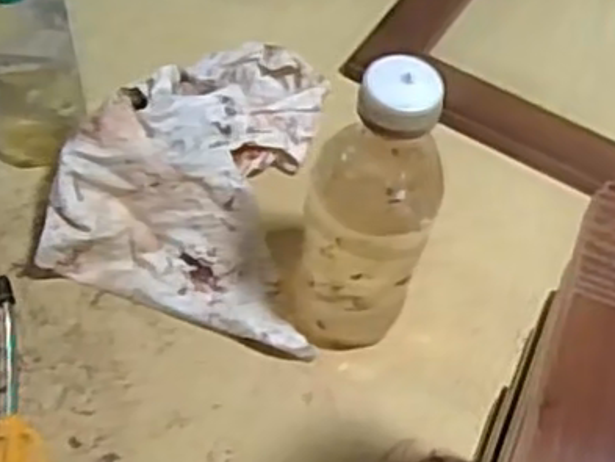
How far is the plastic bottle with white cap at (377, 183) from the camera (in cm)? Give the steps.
Edges: (405, 54), (339, 350)
Physical size ≈ 16.6 cm
Apparent size = sqrt((405 - 339)^2 + (350 - 54)^2) = 303 px
Focal length ≈ 980 px
Depth = focal length * physical size / apparent size = 980 * 16.6 / 303 = 53.7 cm
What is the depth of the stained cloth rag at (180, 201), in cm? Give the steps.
Edges: (261, 42), (261, 349)
Physical size ≈ 20.3 cm
Apparent size = 349 - 42 = 307 px
Depth = focal length * physical size / apparent size = 980 * 20.3 / 307 = 64.8 cm
